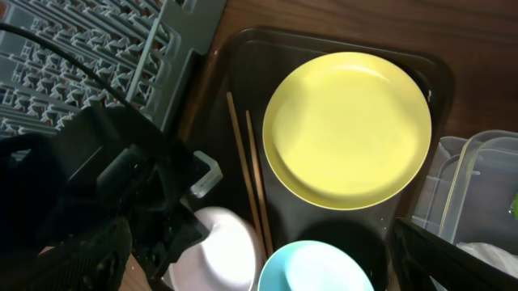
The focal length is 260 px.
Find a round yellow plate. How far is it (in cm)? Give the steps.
Location: (348, 124)
Endpoints: (263, 130), (430, 130)
Apparent size = 430 − 263 = 167 px
Physical size ≈ 18.5 cm
Distance from the camera = focal length × physical size ÷ apparent size = 260 × 18.5 ÷ 167 = 28.8 cm
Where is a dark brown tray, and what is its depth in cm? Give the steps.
Location: (263, 52)
Endpoints: (203, 98), (423, 179)
Apparent size = √((423 − 203)² + (179 − 98)²) = 234 px
Physical size ≈ 30.8 cm
Distance from the camera = focal length × physical size ÷ apparent size = 260 × 30.8 ÷ 234 = 34.2 cm
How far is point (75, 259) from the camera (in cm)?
7.1
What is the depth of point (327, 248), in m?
0.277
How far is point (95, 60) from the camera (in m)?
0.482
